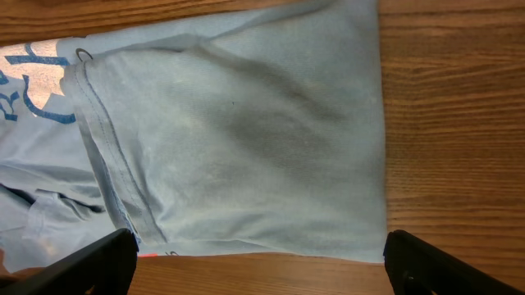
After a 20 centimetres push forward along its pointing axis, is the end effector still shy of the grey garment at (230, 120)? Return a boolean.
Answer:
false
what's the side-to-side gap from the fingers to the grey garment at (230, 120)
(in cm) No need to be exact.
Answer:
2 centimetres left
